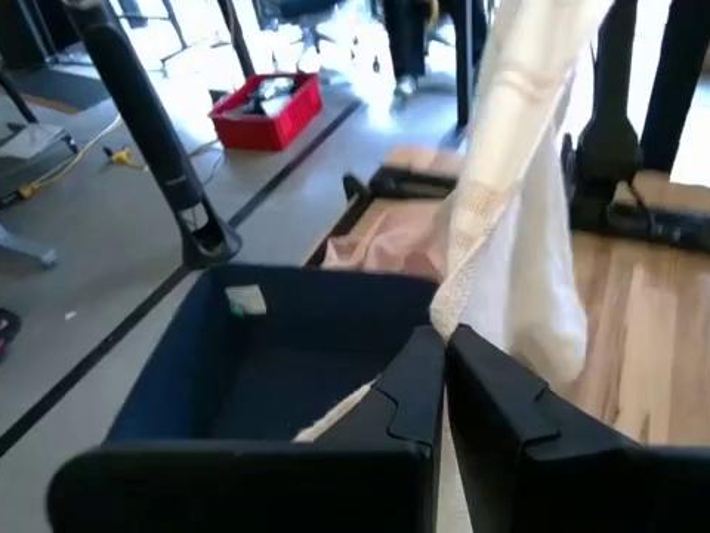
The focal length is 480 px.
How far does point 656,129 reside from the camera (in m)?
0.902

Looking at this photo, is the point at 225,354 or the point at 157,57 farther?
the point at 157,57

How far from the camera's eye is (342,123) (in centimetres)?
292.9

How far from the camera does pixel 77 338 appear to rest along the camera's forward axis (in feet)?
6.194

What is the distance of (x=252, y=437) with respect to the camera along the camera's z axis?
0.560 meters

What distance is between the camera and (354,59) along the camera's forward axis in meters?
3.525

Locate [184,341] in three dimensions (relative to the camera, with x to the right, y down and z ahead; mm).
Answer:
(-186, 82, 536)

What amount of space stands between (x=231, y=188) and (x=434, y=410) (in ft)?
8.638

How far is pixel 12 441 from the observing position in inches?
62.41

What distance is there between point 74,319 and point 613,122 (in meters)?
2.041

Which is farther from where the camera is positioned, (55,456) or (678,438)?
(55,456)

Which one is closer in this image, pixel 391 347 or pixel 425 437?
pixel 425 437

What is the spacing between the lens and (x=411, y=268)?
673 millimetres

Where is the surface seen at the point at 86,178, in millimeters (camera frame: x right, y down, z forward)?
(-1563, -514, 2900)

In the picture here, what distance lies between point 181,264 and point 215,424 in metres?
1.687

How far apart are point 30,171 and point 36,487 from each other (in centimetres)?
224.3

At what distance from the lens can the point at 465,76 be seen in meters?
2.489

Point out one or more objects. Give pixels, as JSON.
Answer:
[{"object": "towel", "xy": [525, 194]}]
